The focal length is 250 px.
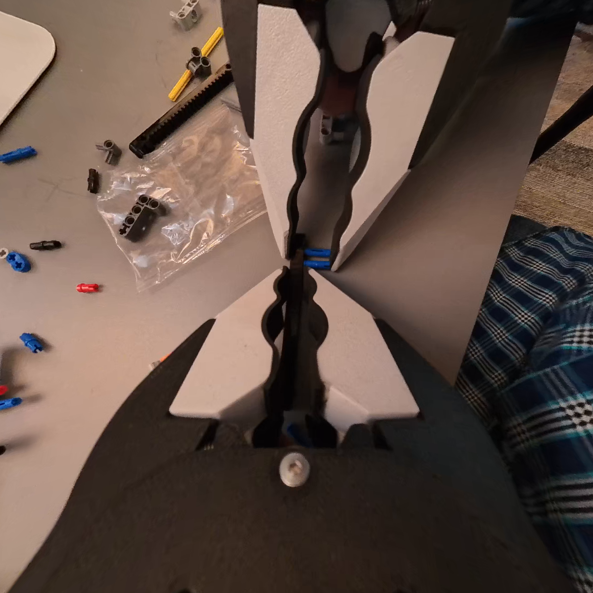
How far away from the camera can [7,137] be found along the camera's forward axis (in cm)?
18.3

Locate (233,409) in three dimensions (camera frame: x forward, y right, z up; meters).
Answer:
(0.064, -0.016, -0.029)

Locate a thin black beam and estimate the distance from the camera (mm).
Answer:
(296,321), 146 mm

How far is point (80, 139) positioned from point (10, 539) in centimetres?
24.7

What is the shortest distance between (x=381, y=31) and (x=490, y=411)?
202 millimetres

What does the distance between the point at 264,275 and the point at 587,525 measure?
0.156 m

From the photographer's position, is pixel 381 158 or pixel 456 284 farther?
pixel 456 284

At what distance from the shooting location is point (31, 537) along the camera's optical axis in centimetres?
13.1

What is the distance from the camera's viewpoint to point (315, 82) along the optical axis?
0.095m

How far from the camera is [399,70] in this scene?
8.9 cm

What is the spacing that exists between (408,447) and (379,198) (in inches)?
3.94

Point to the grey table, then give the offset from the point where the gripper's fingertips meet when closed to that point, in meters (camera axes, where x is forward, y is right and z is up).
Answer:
(401, 304), offset (-0.003, 0.062, -0.021)

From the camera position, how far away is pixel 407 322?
0.479 feet

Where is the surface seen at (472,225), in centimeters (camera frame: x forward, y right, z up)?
(15.6, 11.0, 4.4)

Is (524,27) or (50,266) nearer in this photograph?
(50,266)

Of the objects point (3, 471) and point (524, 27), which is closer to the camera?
point (3, 471)

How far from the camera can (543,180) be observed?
0.920 m

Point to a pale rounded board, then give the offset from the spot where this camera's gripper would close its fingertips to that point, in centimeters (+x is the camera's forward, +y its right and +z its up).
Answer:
[19, 64], offset (4.1, -21.5, 16.4)

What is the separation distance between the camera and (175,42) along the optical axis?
0.640 feet

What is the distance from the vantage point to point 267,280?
11.9 cm
